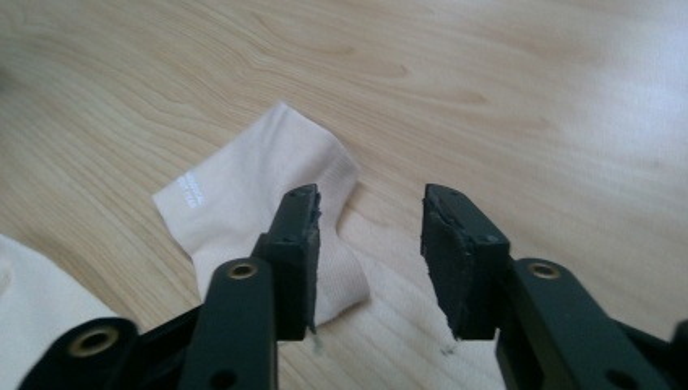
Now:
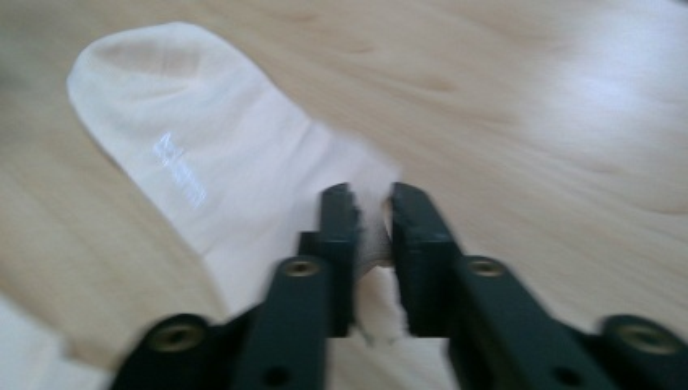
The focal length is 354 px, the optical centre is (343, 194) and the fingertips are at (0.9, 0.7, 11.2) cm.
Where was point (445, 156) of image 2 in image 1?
[483, 161]
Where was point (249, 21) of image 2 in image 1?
[294, 58]
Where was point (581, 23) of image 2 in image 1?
[609, 34]
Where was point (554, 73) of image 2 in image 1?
[586, 81]
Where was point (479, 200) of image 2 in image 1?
[522, 201]
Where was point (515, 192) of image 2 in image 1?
[558, 191]
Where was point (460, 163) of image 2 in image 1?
[498, 166]
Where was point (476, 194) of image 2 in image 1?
[518, 195]
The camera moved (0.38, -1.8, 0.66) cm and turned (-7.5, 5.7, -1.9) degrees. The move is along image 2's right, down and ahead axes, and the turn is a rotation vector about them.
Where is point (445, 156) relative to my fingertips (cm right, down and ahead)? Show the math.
Match in image 1: (483, 161)
Lens distortion: small
Without the rotation = (483, 161) rotated by (7.5, -5.7, 1.9) degrees = (448, 119)
Shift in y = 119 - 156 = -37 px
Pixels from centre = 119 - 194 = -75 px
Depth = (focal length · move down - pixels from centre · move ahead) / shift = (354 · (-1.8) - (-75) · 0.66) / (-37) = (-637.2 - (-49.5)) / (-37) = -587.7 / (-37) = 15.9 cm
Right of the camera = (x - centre x) · depth / focal length = (445 - 343) · 15.9 / 354 = 4.6 cm
Down from the camera = (y - centre y) · depth / focal length = (156 - 194) · 15.9 / 354 = -1.7 cm
From the fingertips = (right, down, depth) - fingertips = (4.6, -1.7, 15.9) - (0.9, 0.7, 11.2) = (3.7, -2.4, 4.7) cm
Between the fingers? no
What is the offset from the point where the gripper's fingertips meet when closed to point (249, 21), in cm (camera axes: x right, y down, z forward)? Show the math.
Match in image 1: (294, 58)
Lens distortion: small
Without the rotation = (294, 58) rotated by (7.5, -5.7, 1.9) degrees = (259, -4)
Shift in y = -4 - 21 = -25 px
Pixels from centre = -4 - 194 = -198 px
Depth = (focal length · move down - pixels from centre · move ahead) / shift = (354 · (-1.8) - (-198) · 0.66) / (-25) = (-637.2 - (-130.68)) / (-25) = -506.52 / (-25) = 20.3 cm
Right of the camera = (x - centre x) · depth / focal length = (249 - 343) · 20.3 / 354 = -5.4 cm
Down from the camera = (y - centre y) · depth / focal length = (21 - 194) · 20.3 / 354 = -9.9 cm
From the fingertips = (right, down, depth) - fingertips = (-5.4, -9.9, 20.3) - (0.9, 0.7, 11.2) = (-6.3, -10.6, 9.1) cm
Between the fingers? no
